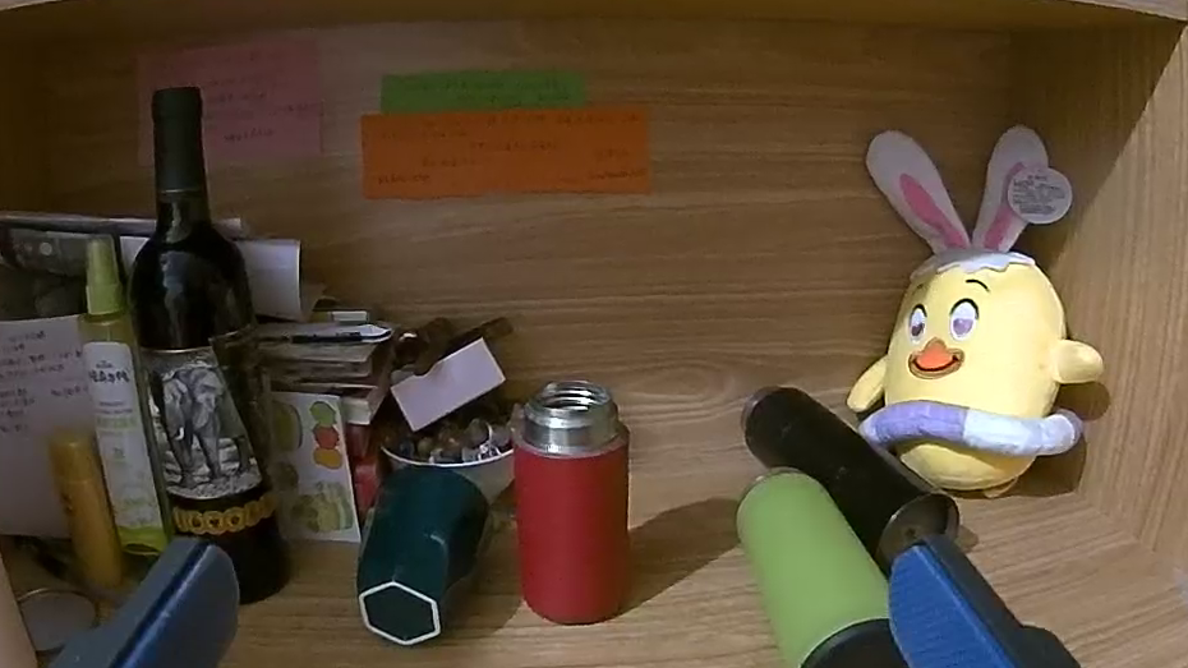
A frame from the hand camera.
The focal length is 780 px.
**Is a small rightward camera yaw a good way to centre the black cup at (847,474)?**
yes

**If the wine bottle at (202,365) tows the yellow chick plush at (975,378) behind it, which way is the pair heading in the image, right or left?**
left

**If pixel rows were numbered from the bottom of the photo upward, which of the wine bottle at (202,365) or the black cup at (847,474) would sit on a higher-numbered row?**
the wine bottle

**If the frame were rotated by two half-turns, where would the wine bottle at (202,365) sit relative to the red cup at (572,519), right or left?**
left

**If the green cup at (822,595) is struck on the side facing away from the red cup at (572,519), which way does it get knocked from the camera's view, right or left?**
left

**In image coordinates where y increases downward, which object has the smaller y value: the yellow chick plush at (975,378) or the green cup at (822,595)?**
the yellow chick plush

